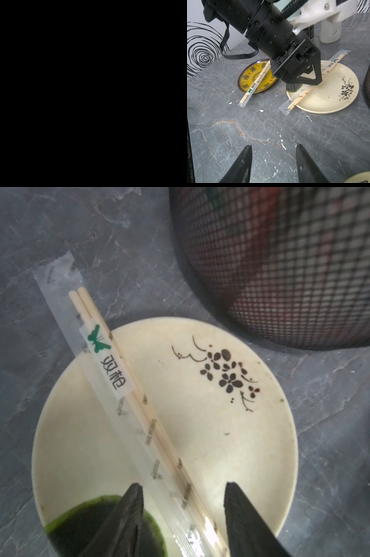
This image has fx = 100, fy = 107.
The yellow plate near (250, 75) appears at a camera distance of thirty-seven centimetres.
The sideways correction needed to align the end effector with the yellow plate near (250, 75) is nine centimetres to the left.
